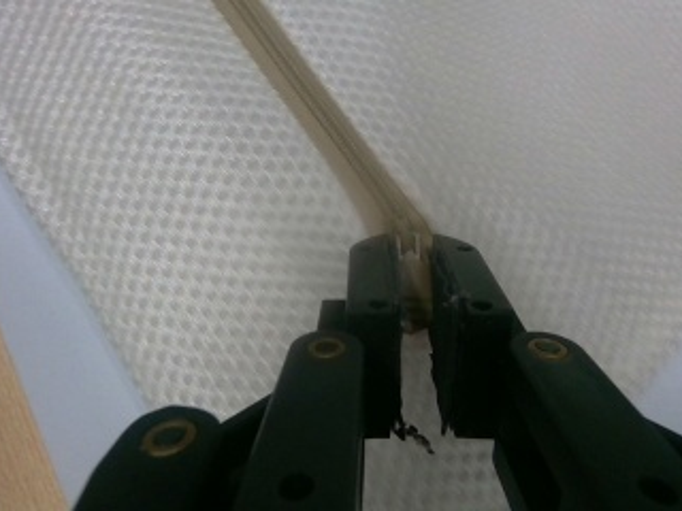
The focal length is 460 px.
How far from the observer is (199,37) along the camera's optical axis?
0.450 feet

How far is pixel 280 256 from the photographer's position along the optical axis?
113mm

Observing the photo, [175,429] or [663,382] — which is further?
[663,382]

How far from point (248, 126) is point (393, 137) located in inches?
1.62

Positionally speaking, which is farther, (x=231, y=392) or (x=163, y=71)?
(x=163, y=71)

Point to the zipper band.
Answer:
(307, 96)

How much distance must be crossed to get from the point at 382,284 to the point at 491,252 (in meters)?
0.05

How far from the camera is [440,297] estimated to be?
8.9 centimetres

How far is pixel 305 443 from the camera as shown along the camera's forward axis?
5.3 centimetres

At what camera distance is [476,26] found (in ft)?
0.52

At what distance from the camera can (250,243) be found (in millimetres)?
113

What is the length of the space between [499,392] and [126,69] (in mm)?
124

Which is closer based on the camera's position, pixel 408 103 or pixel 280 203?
pixel 280 203

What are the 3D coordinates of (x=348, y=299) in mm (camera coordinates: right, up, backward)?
(1, -8, -81)

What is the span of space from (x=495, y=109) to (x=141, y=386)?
130 millimetres

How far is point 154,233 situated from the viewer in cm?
11.2

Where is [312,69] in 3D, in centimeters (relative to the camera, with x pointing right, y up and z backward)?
(-0.8, 5.5, -13.7)

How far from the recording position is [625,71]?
156 millimetres
